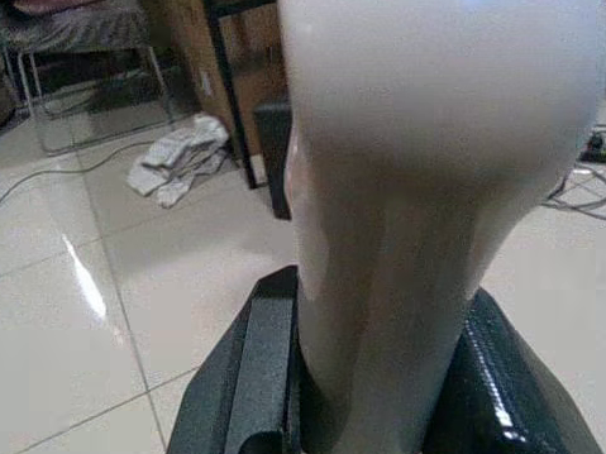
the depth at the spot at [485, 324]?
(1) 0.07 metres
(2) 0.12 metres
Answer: 1
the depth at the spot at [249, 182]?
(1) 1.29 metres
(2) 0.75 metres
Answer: 1
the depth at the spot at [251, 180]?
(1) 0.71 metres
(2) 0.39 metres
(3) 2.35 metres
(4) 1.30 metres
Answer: 4
